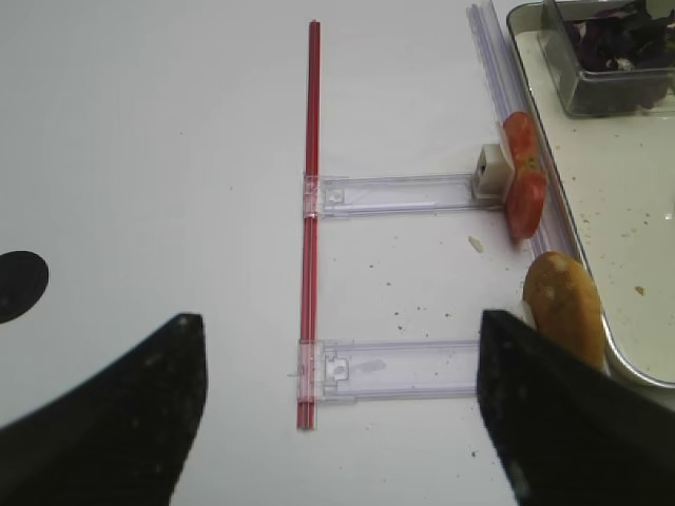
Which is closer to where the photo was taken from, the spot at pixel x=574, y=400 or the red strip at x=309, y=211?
the spot at pixel x=574, y=400
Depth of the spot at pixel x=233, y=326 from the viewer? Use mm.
352 millimeters
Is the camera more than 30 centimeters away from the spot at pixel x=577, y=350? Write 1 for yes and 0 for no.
0
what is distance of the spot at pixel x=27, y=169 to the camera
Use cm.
44.1 centimeters
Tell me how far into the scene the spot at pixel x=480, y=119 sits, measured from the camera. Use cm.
44.4 centimeters
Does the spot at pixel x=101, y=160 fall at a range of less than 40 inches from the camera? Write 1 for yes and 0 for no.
1
